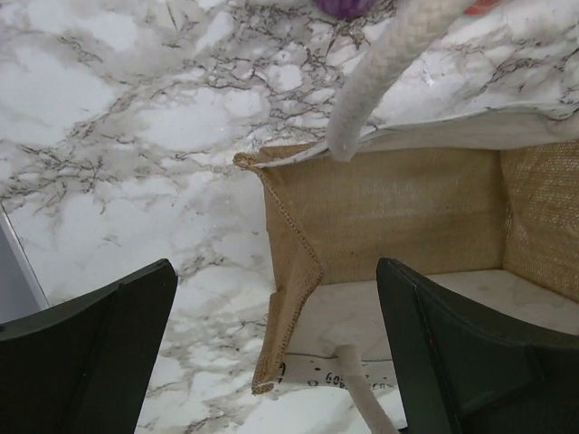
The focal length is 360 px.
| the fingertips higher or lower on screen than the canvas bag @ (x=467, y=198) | lower |
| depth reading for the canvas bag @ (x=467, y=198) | 316 mm |
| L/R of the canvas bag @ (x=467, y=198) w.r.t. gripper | right |
